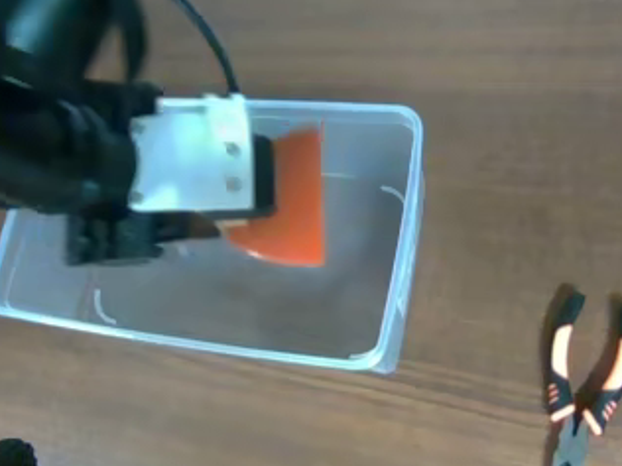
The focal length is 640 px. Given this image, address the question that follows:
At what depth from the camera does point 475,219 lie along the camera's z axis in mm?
503

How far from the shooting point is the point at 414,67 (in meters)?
0.572

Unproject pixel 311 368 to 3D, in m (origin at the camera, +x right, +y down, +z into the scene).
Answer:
(0.002, 0.106, 0.500)

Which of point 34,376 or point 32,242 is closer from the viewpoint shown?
point 32,242

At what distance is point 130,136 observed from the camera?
1.173ft

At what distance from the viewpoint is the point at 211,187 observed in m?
0.353

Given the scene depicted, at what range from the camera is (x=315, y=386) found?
0.493m

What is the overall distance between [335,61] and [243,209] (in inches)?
11.47

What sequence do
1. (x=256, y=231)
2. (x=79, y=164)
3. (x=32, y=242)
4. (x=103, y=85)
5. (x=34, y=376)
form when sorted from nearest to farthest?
1. (x=79, y=164)
2. (x=103, y=85)
3. (x=256, y=231)
4. (x=32, y=242)
5. (x=34, y=376)

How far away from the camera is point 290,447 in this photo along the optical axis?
48.3 cm

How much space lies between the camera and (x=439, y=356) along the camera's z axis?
18.61 inches

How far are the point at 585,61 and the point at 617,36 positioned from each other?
0.035m

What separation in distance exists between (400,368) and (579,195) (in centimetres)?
19.3

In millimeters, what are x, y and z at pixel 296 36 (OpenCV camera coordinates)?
(-13, -192, 627)

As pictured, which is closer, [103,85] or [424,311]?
[103,85]

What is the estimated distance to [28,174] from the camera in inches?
11.62

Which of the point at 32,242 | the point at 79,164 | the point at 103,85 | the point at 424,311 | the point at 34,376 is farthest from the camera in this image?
the point at 34,376

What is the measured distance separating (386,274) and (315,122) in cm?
13.2

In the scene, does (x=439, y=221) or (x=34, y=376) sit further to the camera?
(x=34, y=376)

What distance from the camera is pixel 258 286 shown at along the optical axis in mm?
540

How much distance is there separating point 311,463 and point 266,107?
10.51 inches

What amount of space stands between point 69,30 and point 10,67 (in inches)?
1.14

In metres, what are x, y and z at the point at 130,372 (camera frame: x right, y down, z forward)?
(-0.151, 0.118, 0.547)
